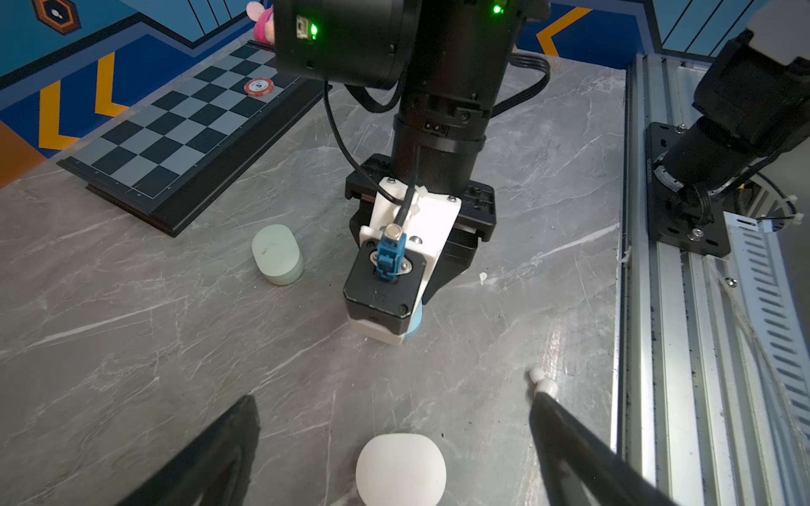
Where would you grab the white earbuds at (x=541, y=382), its right or left side, to pull it out toward the nearest side edge of the image? Format: JSON -> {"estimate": "right"}
If the white earbuds at (x=541, y=382) slid sideways at a constant speed, which way, left or right, would get it out of the photo later? Format: JSON -> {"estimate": "left"}
